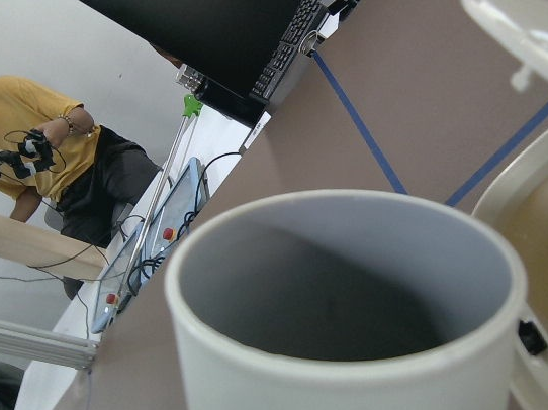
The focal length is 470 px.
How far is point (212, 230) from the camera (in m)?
0.137
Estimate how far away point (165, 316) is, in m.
0.793
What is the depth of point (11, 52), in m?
2.402
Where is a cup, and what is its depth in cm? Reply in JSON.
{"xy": [325, 304], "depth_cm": 16.3}
